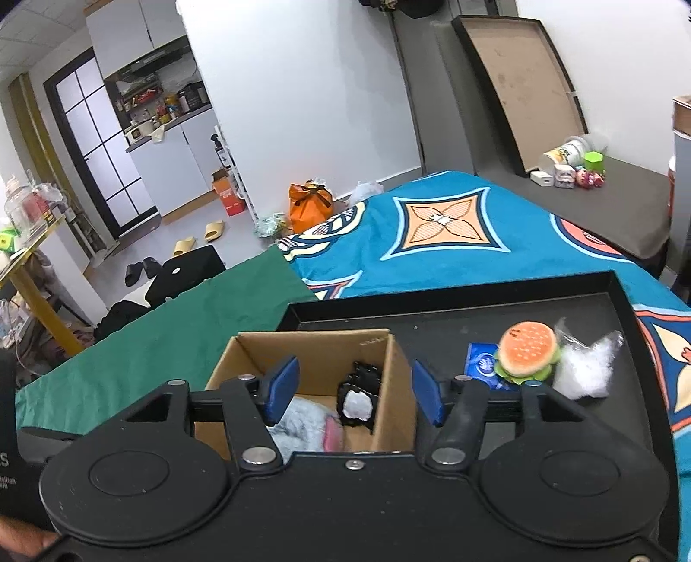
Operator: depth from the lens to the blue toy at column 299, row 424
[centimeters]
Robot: 22.8 cm
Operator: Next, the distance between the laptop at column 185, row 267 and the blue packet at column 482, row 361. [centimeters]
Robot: 117.0 cm
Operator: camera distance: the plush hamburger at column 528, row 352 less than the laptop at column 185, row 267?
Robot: Yes
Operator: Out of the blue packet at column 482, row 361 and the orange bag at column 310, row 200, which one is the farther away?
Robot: The orange bag
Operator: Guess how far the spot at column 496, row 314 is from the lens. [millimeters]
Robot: 334 mm
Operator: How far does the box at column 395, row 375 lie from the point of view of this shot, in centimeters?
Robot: 22.2 cm
